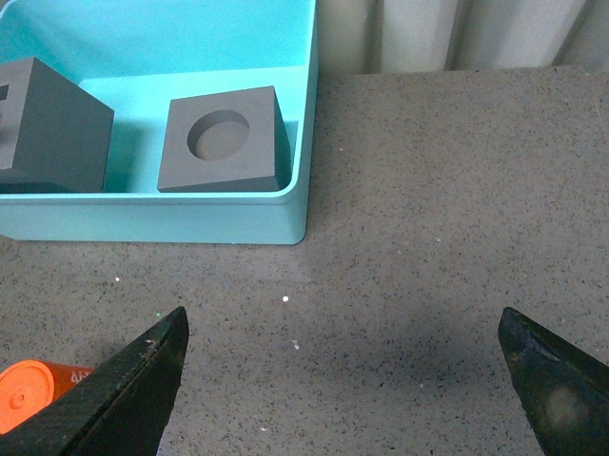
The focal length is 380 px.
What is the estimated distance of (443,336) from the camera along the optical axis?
0.285 meters

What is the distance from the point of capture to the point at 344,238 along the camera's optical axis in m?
0.331

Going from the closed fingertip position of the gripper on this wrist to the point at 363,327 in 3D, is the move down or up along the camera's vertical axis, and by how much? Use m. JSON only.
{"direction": "down", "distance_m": 0.052}

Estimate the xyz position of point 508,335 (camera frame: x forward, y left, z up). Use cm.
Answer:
(9.6, -5.2, -2.6)

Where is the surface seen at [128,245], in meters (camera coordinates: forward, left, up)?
(0.357, 0.167, -0.012)

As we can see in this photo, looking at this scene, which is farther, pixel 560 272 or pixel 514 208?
pixel 514 208

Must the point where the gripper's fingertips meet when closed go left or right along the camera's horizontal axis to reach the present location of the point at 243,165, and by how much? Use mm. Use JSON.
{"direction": "left", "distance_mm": 54}

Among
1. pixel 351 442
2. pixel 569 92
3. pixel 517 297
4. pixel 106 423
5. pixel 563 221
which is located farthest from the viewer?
pixel 569 92

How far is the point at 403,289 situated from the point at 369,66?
284 mm

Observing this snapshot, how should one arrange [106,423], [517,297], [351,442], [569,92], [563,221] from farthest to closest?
1. [569,92]
2. [563,221]
3. [517,297]
4. [351,442]
5. [106,423]

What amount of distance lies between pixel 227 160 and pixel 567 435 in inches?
9.98

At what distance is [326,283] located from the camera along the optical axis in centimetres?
31.5

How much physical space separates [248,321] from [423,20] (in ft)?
1.063

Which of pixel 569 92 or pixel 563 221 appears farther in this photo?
pixel 569 92

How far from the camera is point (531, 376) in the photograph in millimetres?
87

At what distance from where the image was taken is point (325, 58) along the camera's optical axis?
43.0 centimetres

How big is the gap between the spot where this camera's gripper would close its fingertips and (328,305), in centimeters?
21.0

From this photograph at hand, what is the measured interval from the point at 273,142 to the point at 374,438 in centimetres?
22.5

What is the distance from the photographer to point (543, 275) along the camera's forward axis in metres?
0.295

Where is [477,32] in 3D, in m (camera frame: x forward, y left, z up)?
(0.401, -0.184, 0.214)

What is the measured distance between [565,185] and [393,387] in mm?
229

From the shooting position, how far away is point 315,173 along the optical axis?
1.199 feet

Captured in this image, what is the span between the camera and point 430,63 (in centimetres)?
40.5

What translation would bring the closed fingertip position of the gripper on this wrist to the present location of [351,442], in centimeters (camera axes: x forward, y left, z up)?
(16.3, -2.5, -12.5)

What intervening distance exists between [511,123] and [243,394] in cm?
34.4

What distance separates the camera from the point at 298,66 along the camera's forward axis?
42.7 cm
